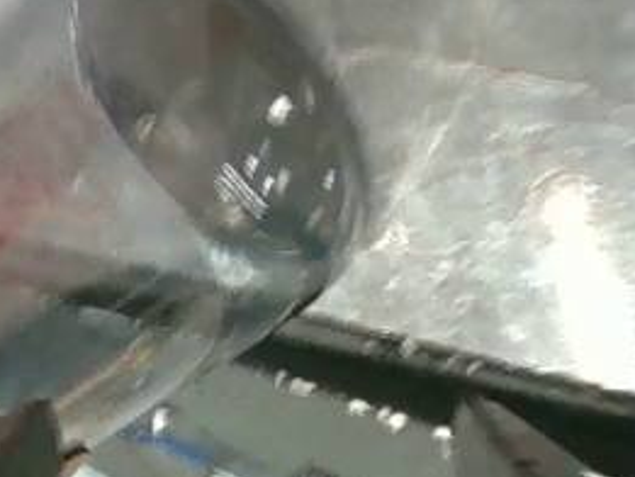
Which lies at a shorter distance from the camera: point (13, 419) or point (27, 293)? Tell me briefly.

Going with point (13, 419).

How much distance lies between point (27, 293) and point (631, 156), point to point? Answer in inches. Tell me briefly.

About 3.8 in, straight-line.

From this vantage point, how far off is point (631, 156)? Answer in inches. Tell me briefly.

6.5 in, roughly.

Check which of point (475, 390) and point (288, 37) is farther from the camera. Tell me briefly.

Point (475, 390) sits farther back.

camera to point (15, 380) distance pls
Answer in inches. Tell me briefly.

The depth is 6.3 in.

